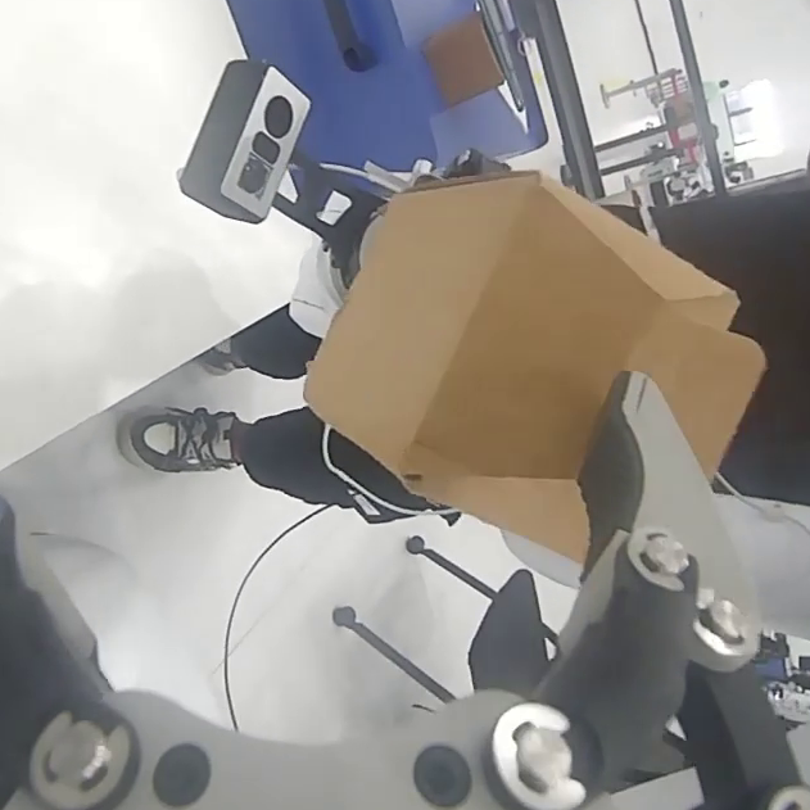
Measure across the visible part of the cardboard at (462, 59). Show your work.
True span ≈ 9.3 cm
Edges: (448, 25), (477, 95)
Span in the image = √((477 - 448)² + (95 - 25)²) = 76 px
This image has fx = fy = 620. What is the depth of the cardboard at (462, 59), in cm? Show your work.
Depth = focal length × true span / span in the image = 620 × 9.3 / 76 = 75.9 cm
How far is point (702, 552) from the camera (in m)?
0.091
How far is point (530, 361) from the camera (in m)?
0.145
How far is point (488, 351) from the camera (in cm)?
14.3
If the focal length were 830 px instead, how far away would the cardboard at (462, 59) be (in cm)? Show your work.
Depth = focal length × true span / span in the image = 830 × 9.3 / 76 = 101.6 cm
